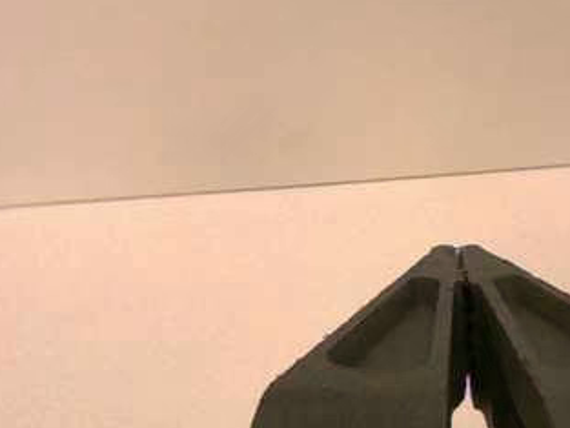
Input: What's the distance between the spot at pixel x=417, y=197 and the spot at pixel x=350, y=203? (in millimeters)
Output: 58 millimeters
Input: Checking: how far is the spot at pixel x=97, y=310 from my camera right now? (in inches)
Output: 25 inches
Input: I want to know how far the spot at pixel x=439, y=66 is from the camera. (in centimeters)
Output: 60 centimeters
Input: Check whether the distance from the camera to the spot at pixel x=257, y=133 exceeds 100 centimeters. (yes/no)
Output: No
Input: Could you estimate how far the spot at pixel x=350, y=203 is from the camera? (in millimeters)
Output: 675 millimeters
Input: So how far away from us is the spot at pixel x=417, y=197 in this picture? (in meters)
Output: 0.67 meters
